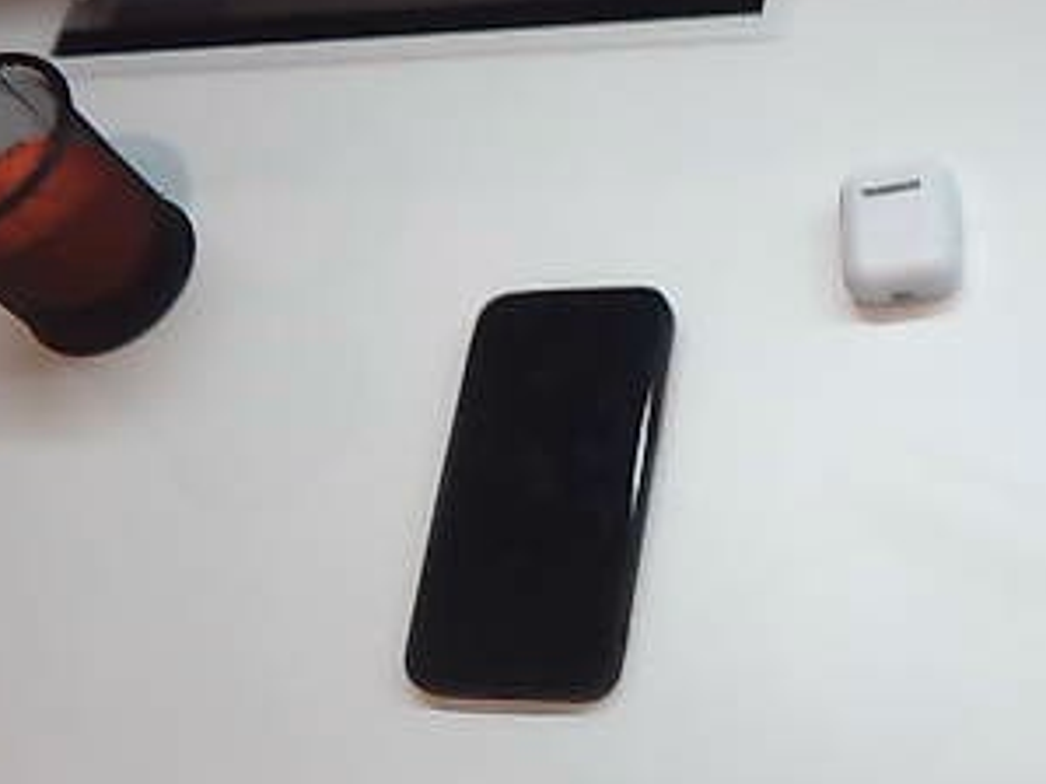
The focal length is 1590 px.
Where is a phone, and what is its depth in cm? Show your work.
Pixel: (547, 491)
Edge pixels: (507, 705), (573, 290)
Span in pixels = √((573 − 507)² + (705 − 290)²) = 420 px
Physical span ≈ 16.4 cm
Depth = focal length × physical span / span in pixels = 1590 × 16.4 / 420 = 62.1 cm
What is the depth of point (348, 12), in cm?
74.9
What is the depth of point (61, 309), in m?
0.674
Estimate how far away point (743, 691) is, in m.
0.535
